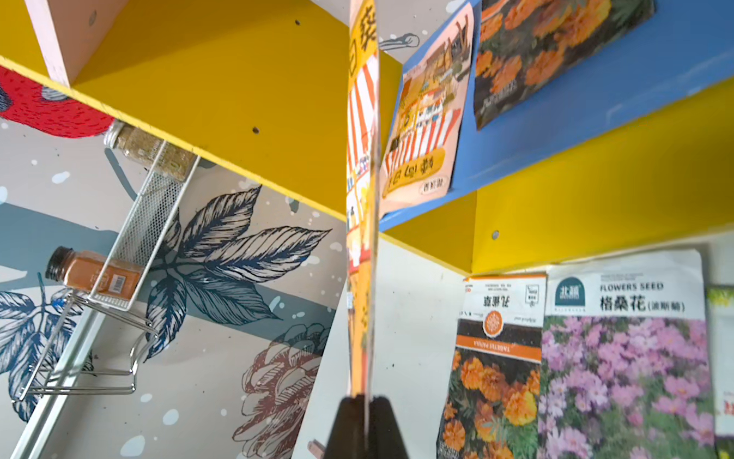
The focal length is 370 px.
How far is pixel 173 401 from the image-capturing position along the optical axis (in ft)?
2.065

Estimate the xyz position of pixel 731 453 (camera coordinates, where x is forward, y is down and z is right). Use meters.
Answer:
(0.206, 0.110, 0.194)

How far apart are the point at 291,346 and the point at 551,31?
0.647 m

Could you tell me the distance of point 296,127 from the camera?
1.091 ft

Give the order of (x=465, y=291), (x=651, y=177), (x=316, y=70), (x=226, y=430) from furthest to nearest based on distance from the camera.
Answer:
(x=226, y=430) → (x=465, y=291) → (x=316, y=70) → (x=651, y=177)

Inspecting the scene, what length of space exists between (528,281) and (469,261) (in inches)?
2.91

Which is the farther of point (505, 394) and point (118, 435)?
point (118, 435)

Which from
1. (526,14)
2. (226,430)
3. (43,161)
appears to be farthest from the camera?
(226,430)

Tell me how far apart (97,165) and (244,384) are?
429 mm

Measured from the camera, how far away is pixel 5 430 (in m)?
0.533

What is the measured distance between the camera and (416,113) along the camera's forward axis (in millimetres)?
334

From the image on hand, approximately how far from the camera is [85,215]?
579mm

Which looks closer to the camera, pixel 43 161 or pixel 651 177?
pixel 651 177

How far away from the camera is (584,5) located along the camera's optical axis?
202 mm

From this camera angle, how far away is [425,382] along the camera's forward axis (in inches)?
16.82

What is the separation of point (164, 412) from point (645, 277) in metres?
0.691

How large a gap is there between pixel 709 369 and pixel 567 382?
87 millimetres

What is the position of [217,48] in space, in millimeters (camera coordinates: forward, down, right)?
(307, -147, -130)

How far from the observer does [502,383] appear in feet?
1.118

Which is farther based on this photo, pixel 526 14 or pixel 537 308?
pixel 537 308

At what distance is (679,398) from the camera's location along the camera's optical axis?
22.6 cm

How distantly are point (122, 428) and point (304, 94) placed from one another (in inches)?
23.09

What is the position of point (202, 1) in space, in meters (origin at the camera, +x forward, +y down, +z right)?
(0.309, -0.188, -0.145)
